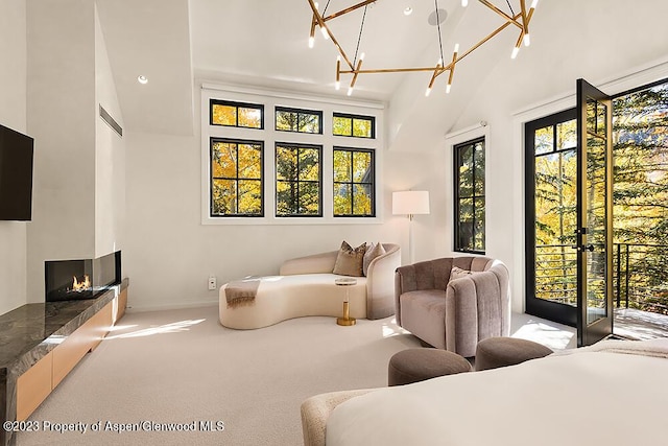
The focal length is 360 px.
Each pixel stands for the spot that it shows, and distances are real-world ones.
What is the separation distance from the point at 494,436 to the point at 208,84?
4906mm

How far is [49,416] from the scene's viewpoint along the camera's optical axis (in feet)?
6.81

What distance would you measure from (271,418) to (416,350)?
2.96ft

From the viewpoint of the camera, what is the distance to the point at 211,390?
2.36 m

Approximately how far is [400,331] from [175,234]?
9.88 ft

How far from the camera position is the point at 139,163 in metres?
4.44

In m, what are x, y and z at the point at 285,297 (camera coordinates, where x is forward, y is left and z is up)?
(4.02, 0.54, -0.83)

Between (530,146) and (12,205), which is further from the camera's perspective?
(530,146)

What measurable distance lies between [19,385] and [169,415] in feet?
2.49

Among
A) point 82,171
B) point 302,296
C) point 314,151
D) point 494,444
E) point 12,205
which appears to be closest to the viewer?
point 494,444

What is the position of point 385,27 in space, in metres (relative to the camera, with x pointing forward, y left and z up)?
(4.32, -0.62, 2.36)

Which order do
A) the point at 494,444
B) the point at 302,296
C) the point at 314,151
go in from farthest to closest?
1. the point at 314,151
2. the point at 302,296
3. the point at 494,444

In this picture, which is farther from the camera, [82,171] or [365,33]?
[365,33]

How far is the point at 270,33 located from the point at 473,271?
3.47 metres

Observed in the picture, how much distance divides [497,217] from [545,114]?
1.34m

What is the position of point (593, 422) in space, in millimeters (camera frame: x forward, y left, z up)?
(757, -549, -422)

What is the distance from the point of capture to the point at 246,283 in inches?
155

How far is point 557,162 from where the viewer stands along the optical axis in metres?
3.98

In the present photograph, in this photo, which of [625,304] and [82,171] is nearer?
[82,171]

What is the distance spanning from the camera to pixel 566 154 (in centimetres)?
388

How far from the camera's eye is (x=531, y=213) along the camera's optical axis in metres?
4.23

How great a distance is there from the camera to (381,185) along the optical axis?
18.1ft

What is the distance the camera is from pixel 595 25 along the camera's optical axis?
345cm
